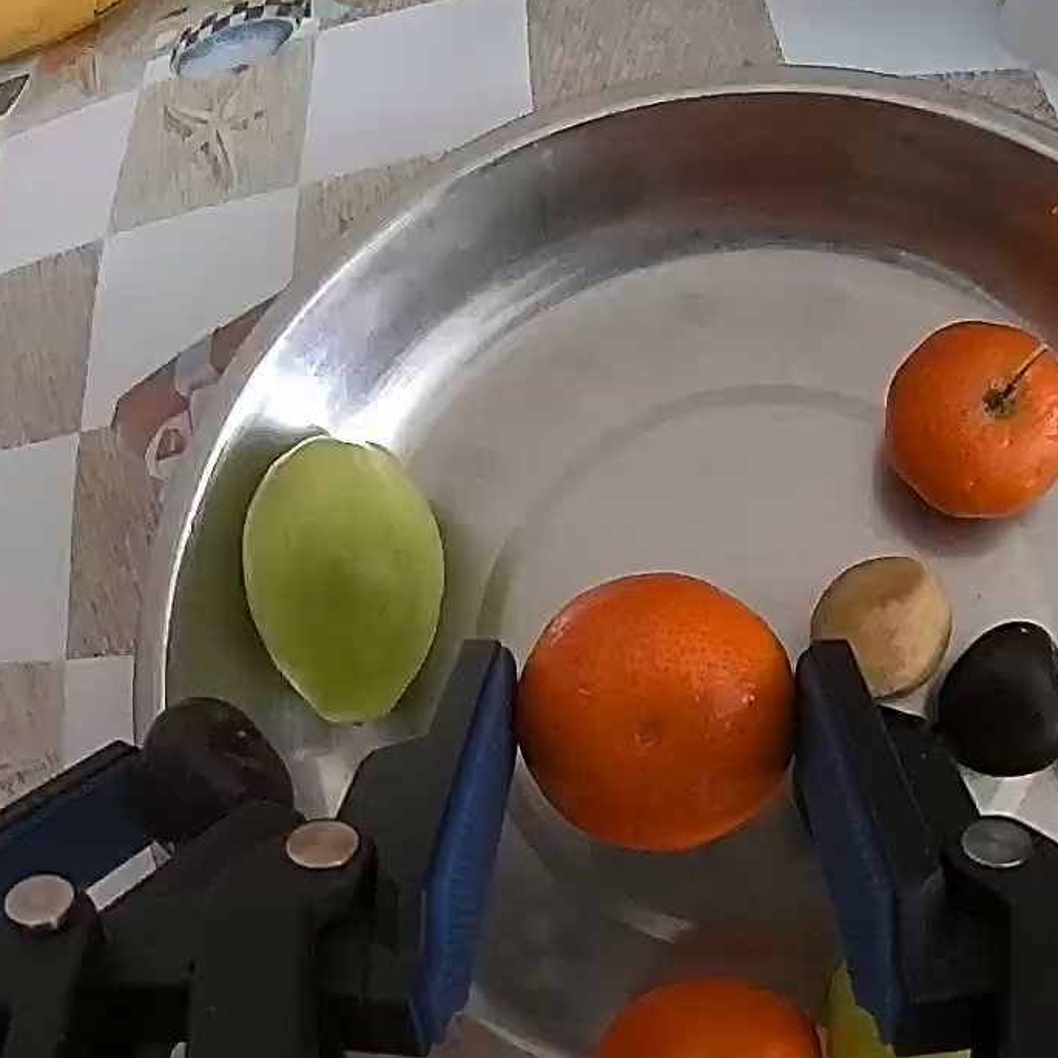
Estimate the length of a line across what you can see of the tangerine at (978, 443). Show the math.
Actual size ≈ 3.6 cm
Endpoints: (975, 518), (984, 320)
Size in pixels = sqrt((984 - 975)^2 + (518 - 320)^2) = 198 px
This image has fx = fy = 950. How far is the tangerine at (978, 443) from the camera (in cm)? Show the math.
Depth = focal length * actual size / size in pixels = 950 * 3.6 / 198 = 17.3 cm
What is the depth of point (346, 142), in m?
0.241
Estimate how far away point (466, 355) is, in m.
0.204
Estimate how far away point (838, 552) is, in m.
0.182
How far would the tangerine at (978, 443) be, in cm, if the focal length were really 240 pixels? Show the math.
Depth = focal length * actual size / size in pixels = 240 * 3.6 / 198 = 4.4 cm
